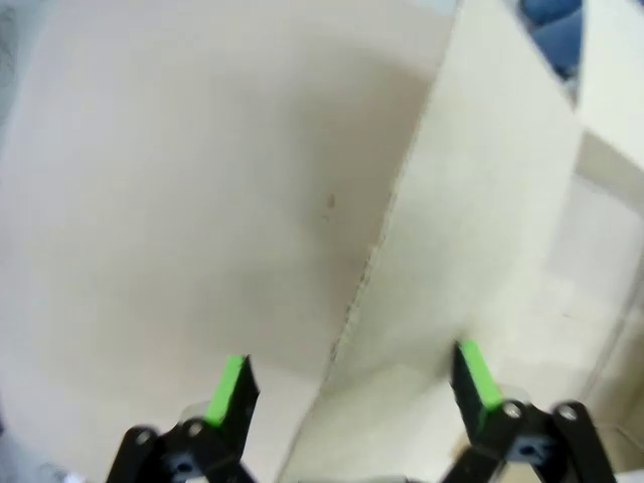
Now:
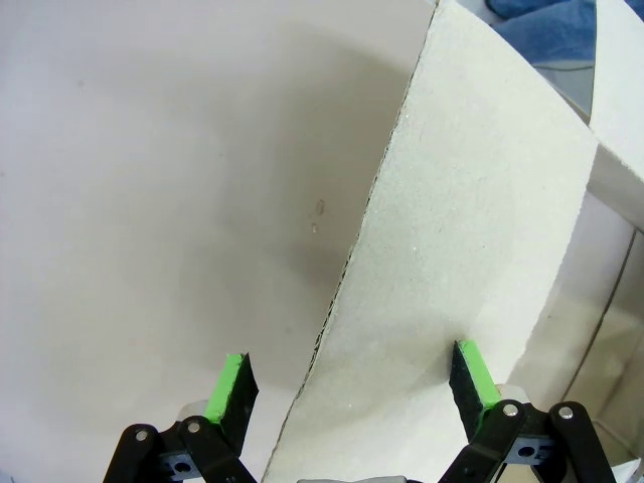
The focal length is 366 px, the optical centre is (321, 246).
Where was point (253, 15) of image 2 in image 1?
[265, 31]
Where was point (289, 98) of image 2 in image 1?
[299, 104]
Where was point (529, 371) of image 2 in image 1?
[546, 371]
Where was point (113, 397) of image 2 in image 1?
[139, 382]
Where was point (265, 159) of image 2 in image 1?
[279, 160]
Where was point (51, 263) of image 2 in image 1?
[87, 255]
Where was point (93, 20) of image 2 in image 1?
[123, 40]
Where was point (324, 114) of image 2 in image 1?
[332, 118]
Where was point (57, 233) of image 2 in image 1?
[94, 228]
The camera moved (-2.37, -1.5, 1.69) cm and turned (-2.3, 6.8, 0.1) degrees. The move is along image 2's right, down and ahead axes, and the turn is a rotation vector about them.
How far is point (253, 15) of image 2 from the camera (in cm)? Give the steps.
Same point in image 1: (265, 31)
Lens distortion: too large to triangulate
Estimated depth ≈ 20.3 cm
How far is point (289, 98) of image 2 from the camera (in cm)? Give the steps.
Same point in image 1: (299, 104)
Lens distortion: too large to triangulate
Estimated depth ≈ 22.0 cm
